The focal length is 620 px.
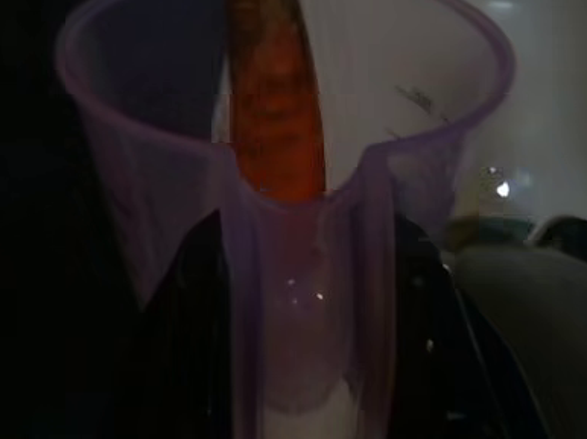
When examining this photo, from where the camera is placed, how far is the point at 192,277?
8.4 cm

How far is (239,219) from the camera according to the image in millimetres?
91

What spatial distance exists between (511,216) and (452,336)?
0.60 meters

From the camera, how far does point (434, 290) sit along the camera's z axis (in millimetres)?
81

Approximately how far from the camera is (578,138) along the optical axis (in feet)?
2.07

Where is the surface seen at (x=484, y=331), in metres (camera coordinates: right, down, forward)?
(0.023, 0.014, 0.078)

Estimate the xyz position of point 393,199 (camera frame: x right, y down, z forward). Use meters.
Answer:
(0.015, -0.003, 0.091)

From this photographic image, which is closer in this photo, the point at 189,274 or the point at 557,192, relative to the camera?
the point at 189,274

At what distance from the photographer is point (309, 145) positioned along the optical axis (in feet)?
0.45

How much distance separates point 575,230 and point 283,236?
62.5 cm

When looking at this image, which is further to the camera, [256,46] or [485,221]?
[485,221]

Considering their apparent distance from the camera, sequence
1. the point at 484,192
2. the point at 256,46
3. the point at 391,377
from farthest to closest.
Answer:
the point at 484,192 > the point at 256,46 > the point at 391,377

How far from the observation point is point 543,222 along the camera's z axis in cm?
64.2

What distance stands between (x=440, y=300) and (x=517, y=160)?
59.0 cm

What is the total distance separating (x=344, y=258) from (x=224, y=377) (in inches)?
0.92

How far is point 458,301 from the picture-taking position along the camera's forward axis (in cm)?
8.1

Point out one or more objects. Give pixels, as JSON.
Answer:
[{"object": "carrot", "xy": [272, 93]}, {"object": "translucent purple cup", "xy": [139, 107]}]

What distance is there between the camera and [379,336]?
0.276ft
